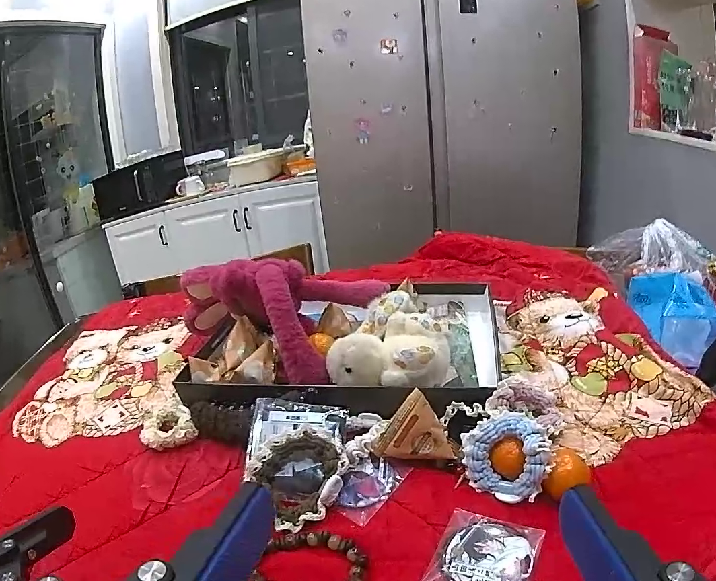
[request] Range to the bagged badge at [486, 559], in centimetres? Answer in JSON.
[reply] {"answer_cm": 20}
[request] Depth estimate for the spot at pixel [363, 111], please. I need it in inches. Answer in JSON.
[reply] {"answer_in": 50}
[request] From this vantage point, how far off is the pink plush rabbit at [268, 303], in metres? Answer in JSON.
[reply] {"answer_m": 0.38}
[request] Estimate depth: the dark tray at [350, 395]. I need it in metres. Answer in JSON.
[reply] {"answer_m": 0.33}
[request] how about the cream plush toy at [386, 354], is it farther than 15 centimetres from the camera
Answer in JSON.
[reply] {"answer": true}
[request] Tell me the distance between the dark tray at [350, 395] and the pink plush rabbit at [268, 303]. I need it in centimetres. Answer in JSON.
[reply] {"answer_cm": 12}
